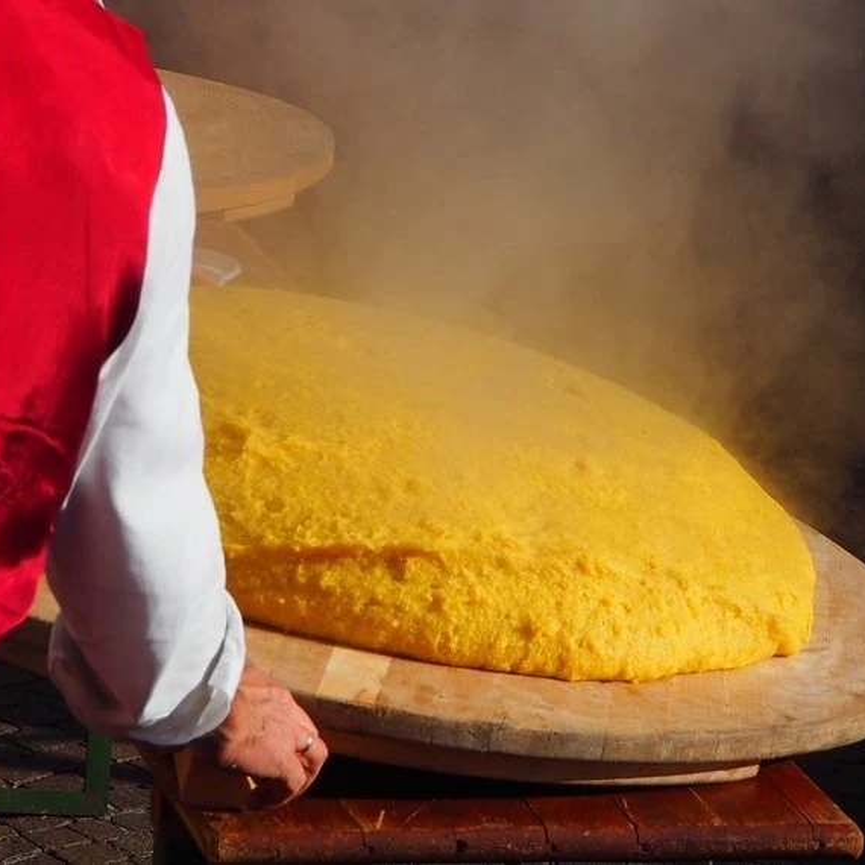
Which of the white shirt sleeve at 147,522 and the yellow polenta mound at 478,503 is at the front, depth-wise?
the white shirt sleeve
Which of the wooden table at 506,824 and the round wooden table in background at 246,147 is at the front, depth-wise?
the wooden table
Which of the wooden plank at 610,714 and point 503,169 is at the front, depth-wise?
the wooden plank at 610,714
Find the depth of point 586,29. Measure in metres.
4.642 m
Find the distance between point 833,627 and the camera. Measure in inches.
91.7 in
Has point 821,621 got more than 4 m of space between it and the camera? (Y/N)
N
